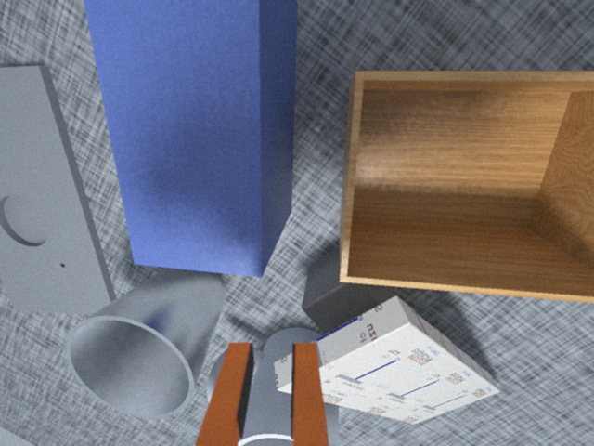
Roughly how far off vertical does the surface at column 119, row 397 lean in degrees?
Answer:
approximately 8°
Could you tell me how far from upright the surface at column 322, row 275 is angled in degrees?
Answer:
approximately 0°
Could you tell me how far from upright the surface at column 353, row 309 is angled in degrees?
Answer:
approximately 90°
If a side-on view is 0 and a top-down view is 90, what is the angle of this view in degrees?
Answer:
approximately 67°
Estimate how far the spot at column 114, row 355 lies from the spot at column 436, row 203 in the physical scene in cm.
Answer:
approximately 26 cm
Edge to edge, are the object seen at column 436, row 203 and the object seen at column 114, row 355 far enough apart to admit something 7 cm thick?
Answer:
yes
